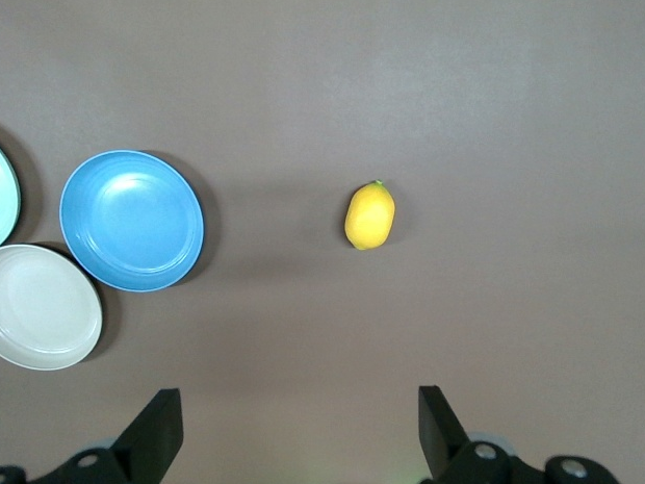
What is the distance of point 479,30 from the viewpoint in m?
0.499

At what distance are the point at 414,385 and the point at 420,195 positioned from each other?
0.296 meters

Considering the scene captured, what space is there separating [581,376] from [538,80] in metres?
0.440

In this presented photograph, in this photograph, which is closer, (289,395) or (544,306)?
(544,306)

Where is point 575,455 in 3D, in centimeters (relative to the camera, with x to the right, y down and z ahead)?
(41.2, 34.7, 63.8)

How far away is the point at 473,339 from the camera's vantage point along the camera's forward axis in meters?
0.598

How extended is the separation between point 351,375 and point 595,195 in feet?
1.420

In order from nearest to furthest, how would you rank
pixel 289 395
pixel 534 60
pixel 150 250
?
1. pixel 534 60
2. pixel 150 250
3. pixel 289 395

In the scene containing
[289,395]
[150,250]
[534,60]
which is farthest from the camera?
[289,395]

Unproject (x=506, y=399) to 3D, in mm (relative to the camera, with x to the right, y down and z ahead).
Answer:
(288, 246, 620)

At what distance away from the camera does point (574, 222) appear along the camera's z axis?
55.0 centimetres

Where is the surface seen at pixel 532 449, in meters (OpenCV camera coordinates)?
(0.341, 0.337, 0.640)

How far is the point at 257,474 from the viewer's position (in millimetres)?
675

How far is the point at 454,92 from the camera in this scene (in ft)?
1.697

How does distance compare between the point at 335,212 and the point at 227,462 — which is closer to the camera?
the point at 335,212

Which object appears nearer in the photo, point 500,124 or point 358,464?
point 500,124

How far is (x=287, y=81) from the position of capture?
0.524m

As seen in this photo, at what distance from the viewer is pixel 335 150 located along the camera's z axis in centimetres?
54.2

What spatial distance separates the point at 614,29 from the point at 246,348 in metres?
0.653

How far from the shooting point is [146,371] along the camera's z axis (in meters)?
0.637

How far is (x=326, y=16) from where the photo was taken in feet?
1.652

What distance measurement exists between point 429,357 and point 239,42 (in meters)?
0.516

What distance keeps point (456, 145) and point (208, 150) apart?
1.093 feet
